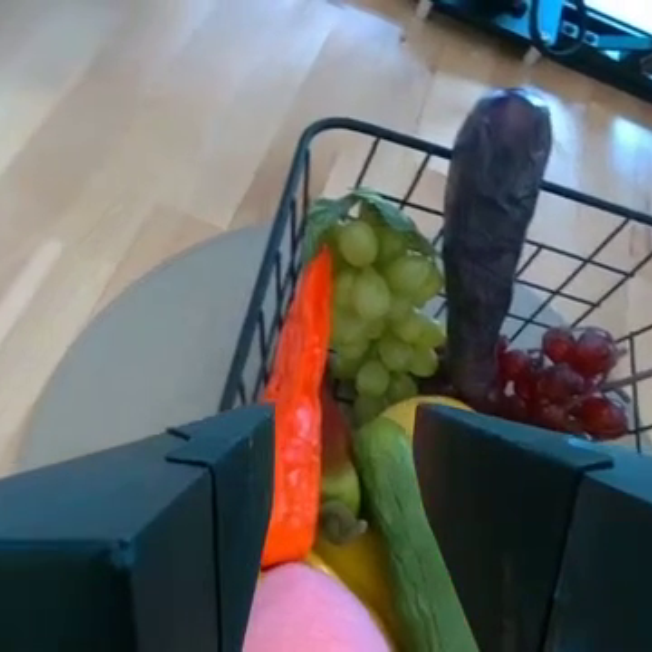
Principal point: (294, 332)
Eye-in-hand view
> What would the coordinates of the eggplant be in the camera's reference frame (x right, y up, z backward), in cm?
8.4, 7.3, -23.9
